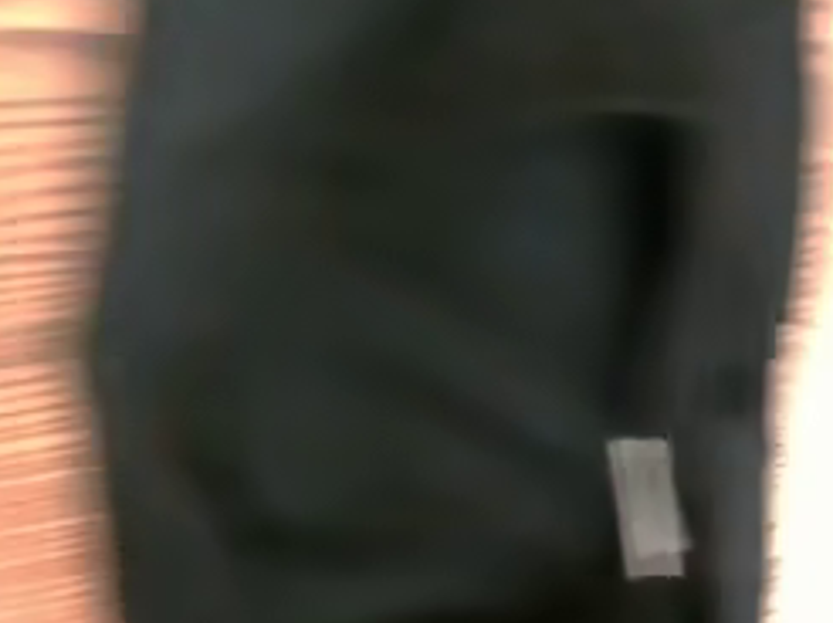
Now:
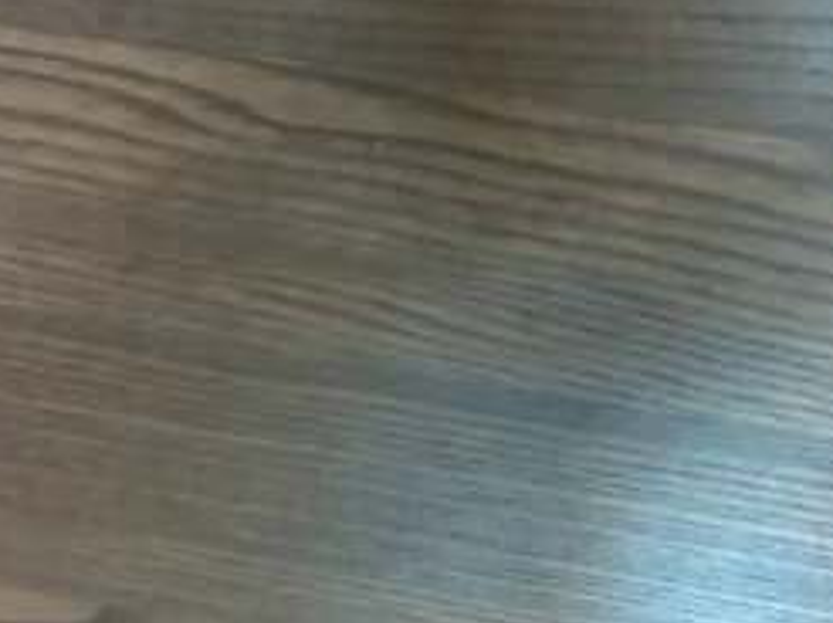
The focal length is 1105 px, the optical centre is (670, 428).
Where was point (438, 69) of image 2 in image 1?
out of view
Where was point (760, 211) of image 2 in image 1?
out of view
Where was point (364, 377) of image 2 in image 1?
out of view
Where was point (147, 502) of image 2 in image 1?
out of view
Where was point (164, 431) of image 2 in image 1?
out of view
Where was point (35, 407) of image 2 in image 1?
out of view
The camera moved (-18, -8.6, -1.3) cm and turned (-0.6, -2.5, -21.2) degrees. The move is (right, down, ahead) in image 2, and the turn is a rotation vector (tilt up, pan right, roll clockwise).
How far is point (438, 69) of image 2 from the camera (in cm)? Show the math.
Match in image 1: out of view, so can't triangulate
Depth ≈ 25.3 cm
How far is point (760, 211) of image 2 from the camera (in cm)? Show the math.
Match in image 1: out of view, so can't triangulate
Depth ≈ 26.3 cm
